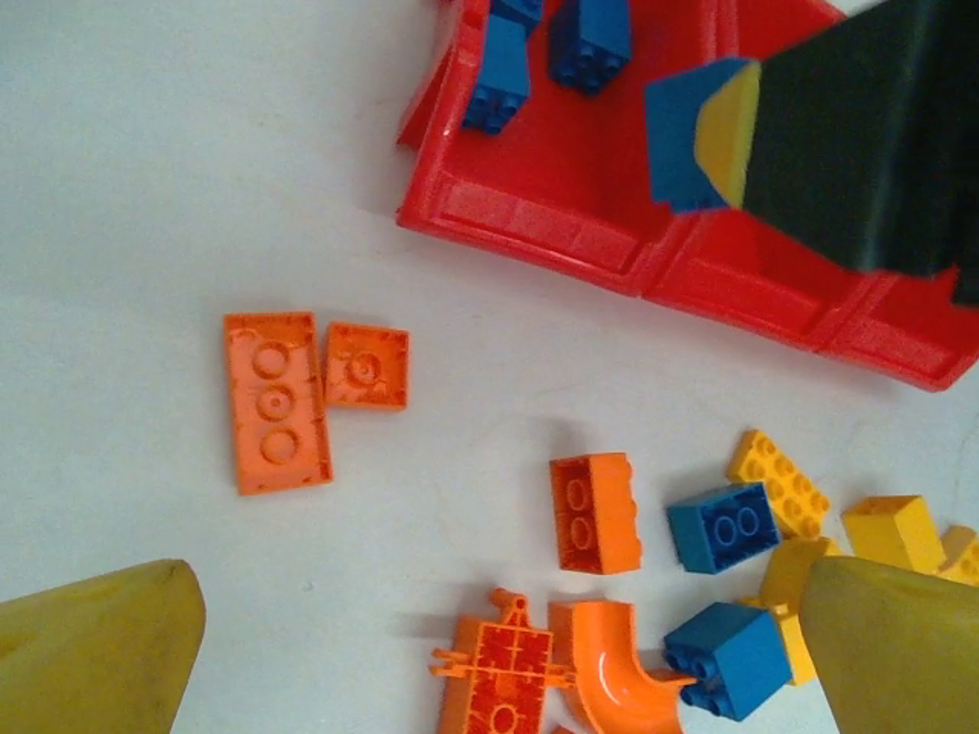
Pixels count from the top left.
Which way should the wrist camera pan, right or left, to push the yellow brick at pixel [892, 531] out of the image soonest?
Left
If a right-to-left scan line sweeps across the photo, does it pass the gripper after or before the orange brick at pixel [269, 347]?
Before
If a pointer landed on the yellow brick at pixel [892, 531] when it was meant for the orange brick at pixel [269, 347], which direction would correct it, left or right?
Left
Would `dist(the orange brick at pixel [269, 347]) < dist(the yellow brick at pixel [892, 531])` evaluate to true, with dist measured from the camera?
Yes
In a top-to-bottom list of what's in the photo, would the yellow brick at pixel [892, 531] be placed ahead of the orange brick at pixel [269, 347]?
No
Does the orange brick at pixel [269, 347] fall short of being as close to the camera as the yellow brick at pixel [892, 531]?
No
